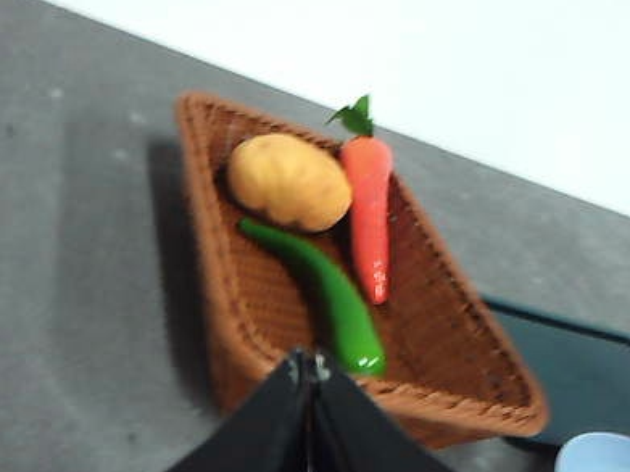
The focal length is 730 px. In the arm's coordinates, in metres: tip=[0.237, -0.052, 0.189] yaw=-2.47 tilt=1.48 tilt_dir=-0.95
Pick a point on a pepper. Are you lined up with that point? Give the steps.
Pepper: pixel (340, 298)
Spot straight below the gripper: below the picture
Error right in the picture ~ 0.082 m
Error up in the picture ~ 0.263 m
Picture right, in the arm's axes = (cos(yaw), sin(yaw)) = (cos(-2.47), sin(-2.47)) = (-0.783, -0.622)
Picture up, in the arm's axes = (-sin(yaw), cos(yaw)) = (0.622, -0.783)
Move = error right * picture right + error up * picture up = 0.082 * (-0.783, -0.622) + 0.263 * (0.622, -0.783) = (0.099, -0.257) m
New position = tip + move = (0.237, -0.052) + (0.099, -0.257) = (0.336, -0.309) m
Distance to move = sqrt(0.099**2 + (-0.257)**2) = 0.275 m
Lined up (within 0.02 m)? 0.275 >= 0.02, so no
